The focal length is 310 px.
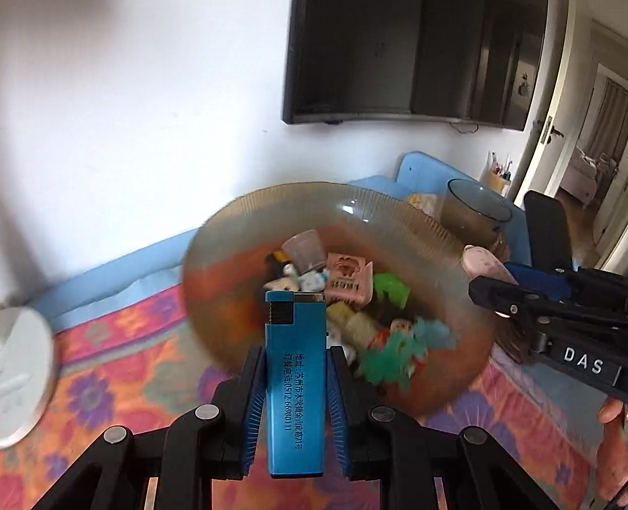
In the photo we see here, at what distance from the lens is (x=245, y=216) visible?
0.301 meters

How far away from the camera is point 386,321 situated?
0.284 metres

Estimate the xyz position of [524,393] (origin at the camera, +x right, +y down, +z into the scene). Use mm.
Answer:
(225, 139, 240)

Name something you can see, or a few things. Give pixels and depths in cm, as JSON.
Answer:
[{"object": "floral tablecloth", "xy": [108, 367], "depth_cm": 20.8}, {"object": "blue lighter", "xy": [295, 382], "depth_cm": 10.6}]

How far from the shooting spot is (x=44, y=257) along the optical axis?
0.817 feet

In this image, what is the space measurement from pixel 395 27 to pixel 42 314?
0.512m

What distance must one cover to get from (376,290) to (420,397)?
13.2 centimetres

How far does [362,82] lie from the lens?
0.293 metres

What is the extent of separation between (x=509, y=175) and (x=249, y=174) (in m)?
1.000

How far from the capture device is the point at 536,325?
0.373 ft

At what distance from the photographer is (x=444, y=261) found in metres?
0.308

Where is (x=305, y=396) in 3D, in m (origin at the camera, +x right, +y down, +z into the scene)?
(-0.003, 0.052, 0.104)

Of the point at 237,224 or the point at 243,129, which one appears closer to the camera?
the point at 237,224

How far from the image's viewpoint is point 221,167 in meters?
0.362

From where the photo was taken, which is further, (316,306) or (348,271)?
(348,271)

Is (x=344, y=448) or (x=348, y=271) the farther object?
(x=348, y=271)

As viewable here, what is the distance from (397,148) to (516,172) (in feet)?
4.444

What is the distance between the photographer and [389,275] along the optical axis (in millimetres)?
311
